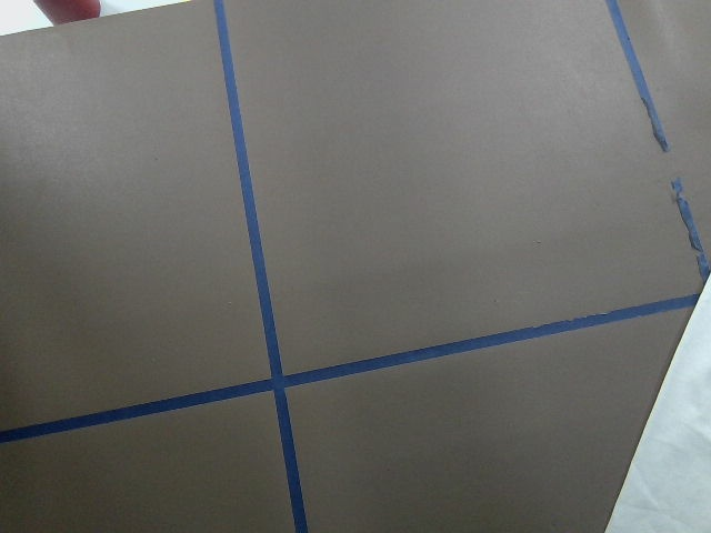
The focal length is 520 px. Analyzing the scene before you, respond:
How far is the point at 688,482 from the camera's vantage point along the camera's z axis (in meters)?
0.434

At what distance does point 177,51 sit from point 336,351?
1.119ft

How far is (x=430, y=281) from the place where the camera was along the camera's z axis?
0.471 metres

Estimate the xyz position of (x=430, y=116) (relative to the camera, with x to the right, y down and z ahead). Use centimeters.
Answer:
(7.3, -15.0, 50.5)

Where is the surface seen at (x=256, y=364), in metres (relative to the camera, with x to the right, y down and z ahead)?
(-0.088, 0.084, 0.456)

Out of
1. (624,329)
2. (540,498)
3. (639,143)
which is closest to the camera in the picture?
(540,498)

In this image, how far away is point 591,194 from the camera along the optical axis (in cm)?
48.8

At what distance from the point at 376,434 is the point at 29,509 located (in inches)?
11.75

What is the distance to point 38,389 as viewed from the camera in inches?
17.81

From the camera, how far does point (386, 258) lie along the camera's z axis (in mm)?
476

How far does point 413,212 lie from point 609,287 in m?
0.190

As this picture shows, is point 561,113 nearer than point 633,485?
No

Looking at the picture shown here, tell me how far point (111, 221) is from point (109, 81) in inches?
5.78

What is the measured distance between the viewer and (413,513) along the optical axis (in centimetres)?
43.1

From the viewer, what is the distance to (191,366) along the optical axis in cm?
45.6

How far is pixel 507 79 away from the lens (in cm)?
51.3

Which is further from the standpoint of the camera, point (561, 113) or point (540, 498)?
point (561, 113)

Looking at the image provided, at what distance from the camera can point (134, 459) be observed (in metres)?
0.440

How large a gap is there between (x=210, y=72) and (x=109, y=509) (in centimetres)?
41.1

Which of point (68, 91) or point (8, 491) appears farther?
point (68, 91)

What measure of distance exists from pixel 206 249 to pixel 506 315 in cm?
28.0

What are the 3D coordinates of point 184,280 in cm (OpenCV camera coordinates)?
(-15.6, 1.0, 47.2)

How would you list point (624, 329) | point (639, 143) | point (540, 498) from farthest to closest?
point (639, 143), point (624, 329), point (540, 498)
